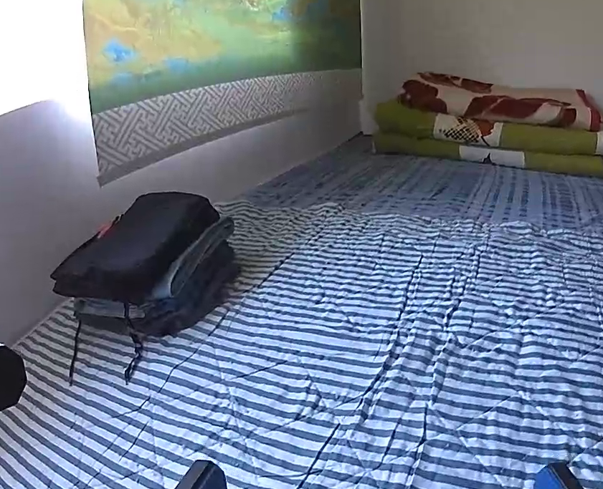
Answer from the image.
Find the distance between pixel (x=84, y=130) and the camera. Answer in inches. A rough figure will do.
Its depth is about 35in.
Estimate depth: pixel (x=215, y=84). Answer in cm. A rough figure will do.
The camera is 122cm from pixel (x=215, y=84).
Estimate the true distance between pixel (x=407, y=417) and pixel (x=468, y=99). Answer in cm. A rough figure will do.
My estimate is 140cm.
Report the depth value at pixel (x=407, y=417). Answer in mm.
459mm from the camera.
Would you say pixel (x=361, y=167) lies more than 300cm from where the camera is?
no
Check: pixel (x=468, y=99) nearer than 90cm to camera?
no
